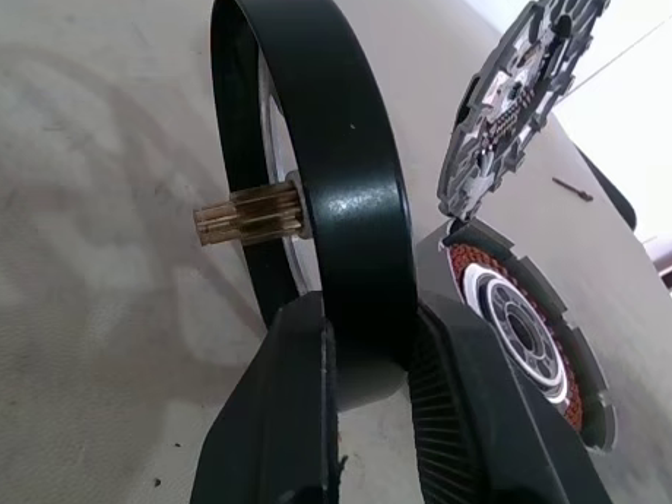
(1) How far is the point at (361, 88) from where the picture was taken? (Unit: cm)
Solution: About 8.9 centimetres.
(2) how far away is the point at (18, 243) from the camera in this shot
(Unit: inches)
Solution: About 4.6 inches from the camera.
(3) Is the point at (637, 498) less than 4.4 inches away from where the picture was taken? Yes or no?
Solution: No.
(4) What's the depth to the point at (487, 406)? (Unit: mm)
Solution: Roughly 66 millimetres.
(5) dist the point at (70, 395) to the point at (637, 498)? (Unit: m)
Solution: About 0.273 metres apart.
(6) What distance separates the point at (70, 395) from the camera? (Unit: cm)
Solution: Roughly 10.6 centimetres from the viewpoint.
